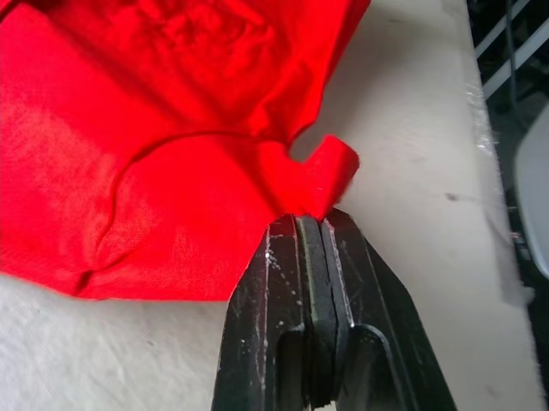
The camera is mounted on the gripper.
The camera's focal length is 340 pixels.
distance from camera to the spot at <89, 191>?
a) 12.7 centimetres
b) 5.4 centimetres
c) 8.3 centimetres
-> a
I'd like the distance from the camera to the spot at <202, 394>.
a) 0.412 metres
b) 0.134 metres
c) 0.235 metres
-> b
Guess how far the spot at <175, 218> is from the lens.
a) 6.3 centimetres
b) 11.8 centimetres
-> b
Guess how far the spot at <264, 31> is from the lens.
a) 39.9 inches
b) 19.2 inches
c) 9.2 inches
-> c
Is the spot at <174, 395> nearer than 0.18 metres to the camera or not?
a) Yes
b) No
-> a
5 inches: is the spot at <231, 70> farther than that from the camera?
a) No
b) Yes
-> b
